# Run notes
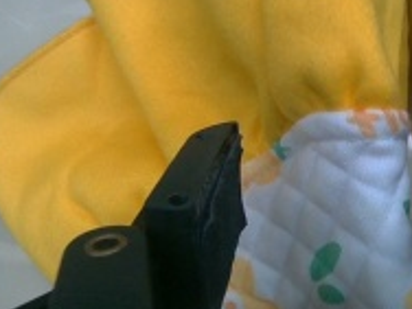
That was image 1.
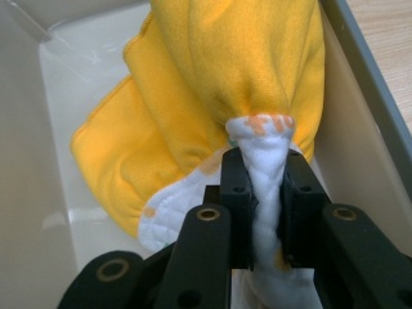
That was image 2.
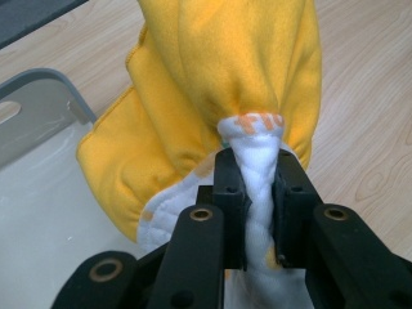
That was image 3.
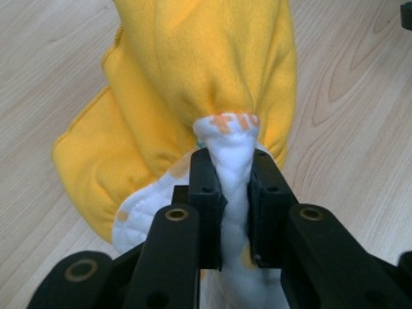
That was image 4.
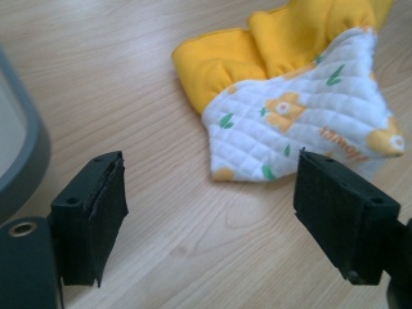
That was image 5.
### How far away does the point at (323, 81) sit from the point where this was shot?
19.0 cm

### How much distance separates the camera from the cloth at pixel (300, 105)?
19.7 cm

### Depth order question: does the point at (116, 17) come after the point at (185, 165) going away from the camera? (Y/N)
Y

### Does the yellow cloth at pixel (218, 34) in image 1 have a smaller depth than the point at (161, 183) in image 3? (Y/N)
Y

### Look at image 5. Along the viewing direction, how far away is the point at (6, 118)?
21.4 cm

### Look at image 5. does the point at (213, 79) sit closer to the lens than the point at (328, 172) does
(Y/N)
N

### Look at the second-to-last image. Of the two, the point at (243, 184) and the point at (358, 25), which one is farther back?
the point at (358, 25)

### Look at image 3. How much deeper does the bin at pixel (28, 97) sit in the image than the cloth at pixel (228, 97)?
21.1 cm

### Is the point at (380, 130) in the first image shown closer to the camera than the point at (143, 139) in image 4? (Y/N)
Y

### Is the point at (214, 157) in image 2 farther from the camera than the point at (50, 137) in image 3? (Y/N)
N

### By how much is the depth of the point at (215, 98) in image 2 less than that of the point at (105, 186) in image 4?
6.9 cm

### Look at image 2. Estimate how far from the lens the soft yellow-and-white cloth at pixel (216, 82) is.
8.2 cm

